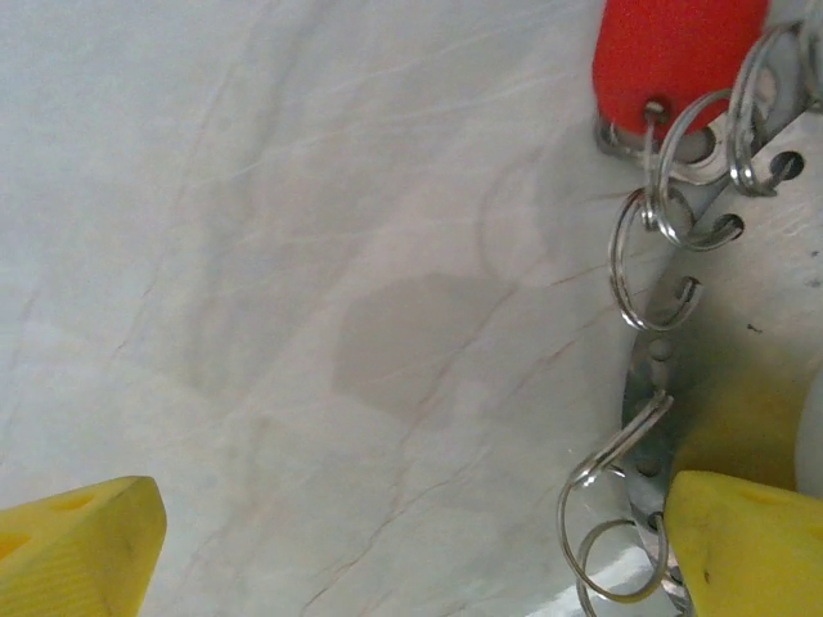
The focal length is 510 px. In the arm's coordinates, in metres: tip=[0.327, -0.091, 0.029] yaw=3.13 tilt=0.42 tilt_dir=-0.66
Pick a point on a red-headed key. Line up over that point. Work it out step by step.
Red-headed key: pixel (673, 52)
Going straight down, the gripper lands at: (443, 452)
Error right in the picture ~ 0.038 m
Error up in the picture ~ 0.075 m
Picture right, in the arm's axes = (cos(yaw), sin(yaw)) = (cos(3.13), sin(3.13)) = (-1.000, 0.012)
Picture up, in the arm's axes = (-sin(yaw), cos(yaw)) = (-0.012, -1.000)
Move = error right * picture right + error up * picture up = 0.038 * (-1.000, 0.012) + 0.075 * (-0.012, -1.000) = (-0.039, -0.075) m
Target = tip + move = (0.327, -0.091) + (-0.039, -0.075) = (0.288, -0.166) m
Distance to move = sqrt((-0.039)**2 + (-0.075)**2) = 0.085 m
Lined up already (within 0.02 m)? 0.085 >= 0.02, so no
